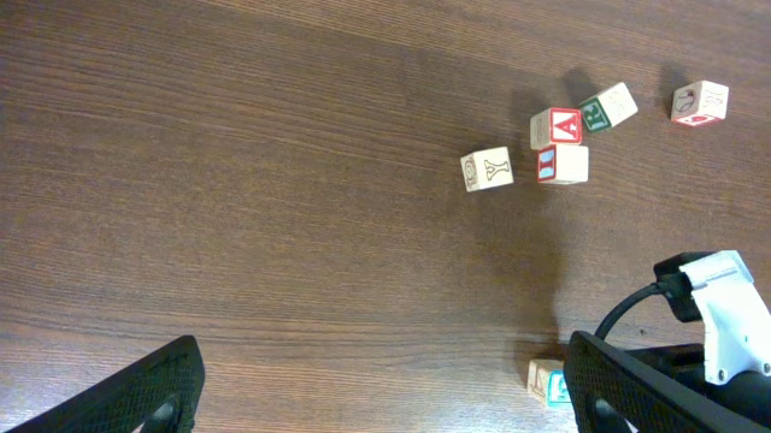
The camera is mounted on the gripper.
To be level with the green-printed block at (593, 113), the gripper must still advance 28.3 cm.
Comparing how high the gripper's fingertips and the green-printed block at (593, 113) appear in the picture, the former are lower.
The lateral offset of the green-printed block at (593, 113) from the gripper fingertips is 18.5 cm right.
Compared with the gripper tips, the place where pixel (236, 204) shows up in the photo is higher.
